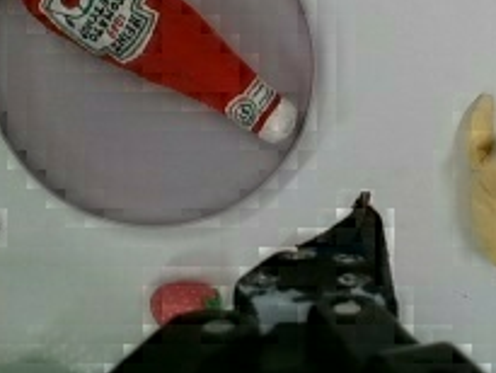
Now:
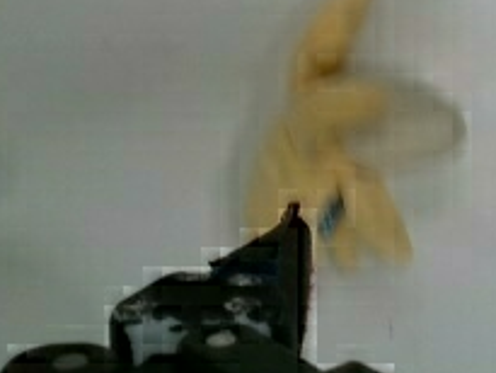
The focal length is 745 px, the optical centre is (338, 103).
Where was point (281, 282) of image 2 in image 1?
on the gripper
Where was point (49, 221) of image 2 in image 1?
[34, 157]
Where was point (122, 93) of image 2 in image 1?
[42, 76]
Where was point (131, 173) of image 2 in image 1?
[67, 115]
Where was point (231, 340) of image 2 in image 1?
on the gripper
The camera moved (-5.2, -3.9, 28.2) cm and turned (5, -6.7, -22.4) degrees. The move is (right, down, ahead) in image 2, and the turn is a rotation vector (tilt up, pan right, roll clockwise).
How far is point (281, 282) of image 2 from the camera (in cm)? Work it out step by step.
In image 1: it moves with the camera, so can't triangulate
Depth: about 12.2 cm
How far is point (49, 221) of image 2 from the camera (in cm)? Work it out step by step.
In image 1: (34, 157)
Lens distortion: small
Without the rotation = (34, 157) rotated by (-5, 6.7, 22.4) degrees = (119, 118)
Disparity in y = 118 - 221 = -103 px
Pixels from centre = 118 - 103 = 15 px
Depth = (focal length * move down - pixels from centre * move ahead) / disparity = (745 * (-3.9) - 15 * 28.2) / (-103) = (-2905.5 - 423) / (-103) = -3328.5 / (-103) = 32.3 cm
